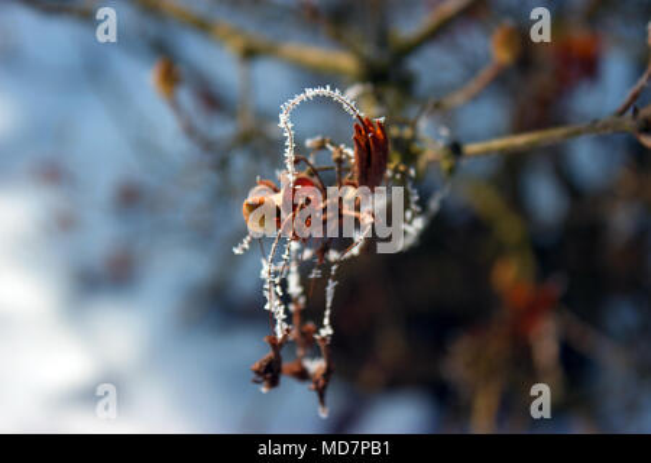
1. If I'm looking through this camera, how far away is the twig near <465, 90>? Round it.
Estimated at 0.18 m.
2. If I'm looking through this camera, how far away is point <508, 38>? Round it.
Estimated at 0.16 m.
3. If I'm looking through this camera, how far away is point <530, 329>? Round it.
Estimated at 0.21 m.
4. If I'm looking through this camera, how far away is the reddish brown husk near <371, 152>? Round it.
Estimated at 0.12 m.
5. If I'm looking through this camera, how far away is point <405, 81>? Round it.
Estimated at 0.19 m.
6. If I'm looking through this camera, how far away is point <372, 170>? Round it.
Estimated at 0.12 m.
